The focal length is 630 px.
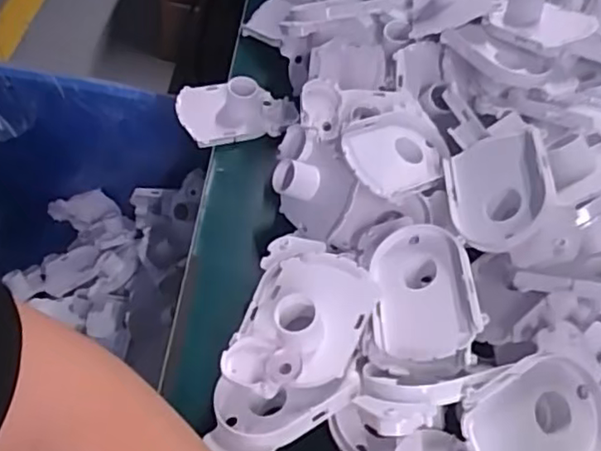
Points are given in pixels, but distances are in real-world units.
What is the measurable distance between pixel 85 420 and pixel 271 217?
245mm

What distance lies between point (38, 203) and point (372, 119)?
1.971 feet

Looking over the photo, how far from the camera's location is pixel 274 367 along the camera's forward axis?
0.38m

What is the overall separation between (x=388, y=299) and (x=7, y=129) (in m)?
0.56

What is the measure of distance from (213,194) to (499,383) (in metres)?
0.25

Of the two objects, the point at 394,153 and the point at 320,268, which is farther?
the point at 394,153

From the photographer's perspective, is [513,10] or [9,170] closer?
[513,10]

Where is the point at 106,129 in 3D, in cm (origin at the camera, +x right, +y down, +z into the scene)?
(-24.5, -12.1, 76.5)

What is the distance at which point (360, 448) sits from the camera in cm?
37.4

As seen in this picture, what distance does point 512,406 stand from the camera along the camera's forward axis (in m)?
0.35

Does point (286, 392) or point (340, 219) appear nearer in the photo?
point (286, 392)

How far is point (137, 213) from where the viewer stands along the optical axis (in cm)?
87.1

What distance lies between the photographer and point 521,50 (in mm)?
494

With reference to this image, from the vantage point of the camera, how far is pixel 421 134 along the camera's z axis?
483 millimetres

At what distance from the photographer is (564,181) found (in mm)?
416

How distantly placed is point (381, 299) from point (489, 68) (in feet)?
0.66

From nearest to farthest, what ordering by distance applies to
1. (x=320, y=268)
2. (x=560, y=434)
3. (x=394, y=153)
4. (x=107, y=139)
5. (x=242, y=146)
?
1. (x=560, y=434)
2. (x=320, y=268)
3. (x=394, y=153)
4. (x=242, y=146)
5. (x=107, y=139)

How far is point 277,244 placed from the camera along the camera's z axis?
0.45 metres

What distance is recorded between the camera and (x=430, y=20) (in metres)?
0.53

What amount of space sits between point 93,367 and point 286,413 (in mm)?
123

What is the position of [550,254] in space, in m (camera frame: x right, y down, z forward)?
(0.142, 0.016, 0.375)

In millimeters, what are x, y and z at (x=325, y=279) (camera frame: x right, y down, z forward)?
(15, 34, 411)

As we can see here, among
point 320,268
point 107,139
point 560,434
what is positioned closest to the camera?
point 560,434
